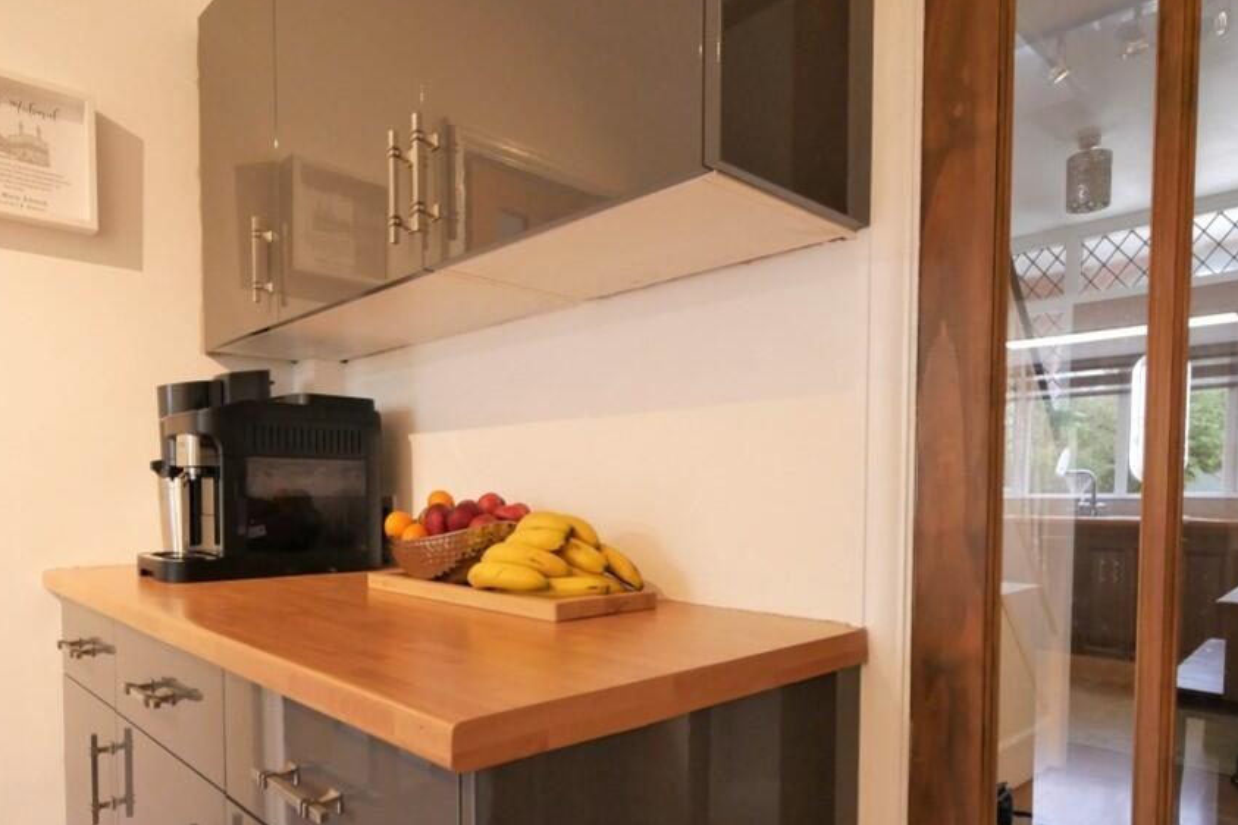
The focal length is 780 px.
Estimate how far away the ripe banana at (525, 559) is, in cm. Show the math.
Edges: (485, 551), (569, 571)
Physical size ≈ 12.5 cm
Size in the image = √((569 - 485)² + (571 - 551)²) = 86 px
Distance = focal length · physical size / size in the image = 780 · 12.5 / 86 = 113.4 cm
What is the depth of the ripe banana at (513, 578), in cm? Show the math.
Edges: (468, 572), (549, 583)
Physical size ≈ 11.8 cm
Size in the image = √((549 - 468)² + (583 - 572)²) = 82 px
Distance = focal length · physical size / size in the image = 780 · 11.8 / 82 = 112.2 cm
